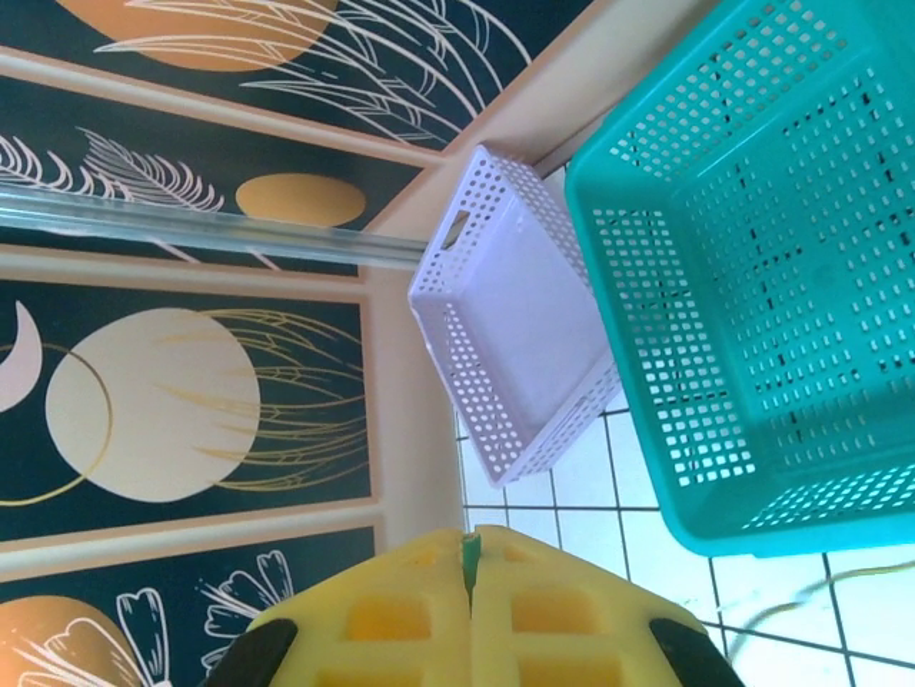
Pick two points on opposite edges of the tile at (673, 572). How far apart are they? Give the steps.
Actual size: about 11.6 cm
Endpoints: (623, 526), (717, 614)
Size in the image = sqrt((717 - 623)^2 + (614 - 526)^2) = 129 px
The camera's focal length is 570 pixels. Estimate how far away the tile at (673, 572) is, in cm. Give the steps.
Depth = focal length * actual size / size in the image = 570 * 11.6 / 129 = 51.3 cm
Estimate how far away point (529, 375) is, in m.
0.71
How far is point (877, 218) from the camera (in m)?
0.40
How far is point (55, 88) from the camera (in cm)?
52.3
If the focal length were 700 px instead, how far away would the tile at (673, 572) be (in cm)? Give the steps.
Depth = focal length * actual size / size in the image = 700 * 11.6 / 129 = 62.9 cm
